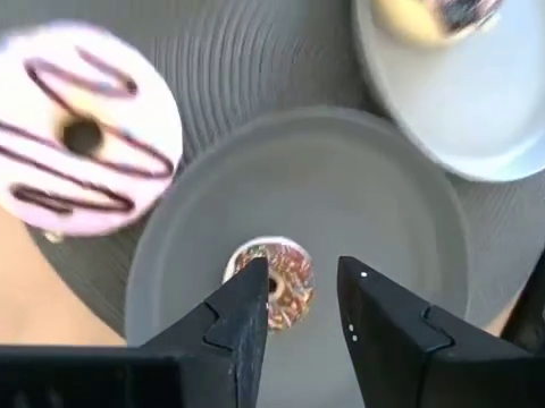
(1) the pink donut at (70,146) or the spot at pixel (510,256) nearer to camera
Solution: the pink donut at (70,146)
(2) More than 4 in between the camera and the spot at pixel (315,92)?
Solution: yes
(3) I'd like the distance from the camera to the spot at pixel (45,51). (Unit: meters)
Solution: 0.14 m
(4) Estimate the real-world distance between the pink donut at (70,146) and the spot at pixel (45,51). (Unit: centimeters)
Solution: 4 cm
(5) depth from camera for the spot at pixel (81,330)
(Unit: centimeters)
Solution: 17 cm
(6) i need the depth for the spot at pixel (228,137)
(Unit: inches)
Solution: 7 in
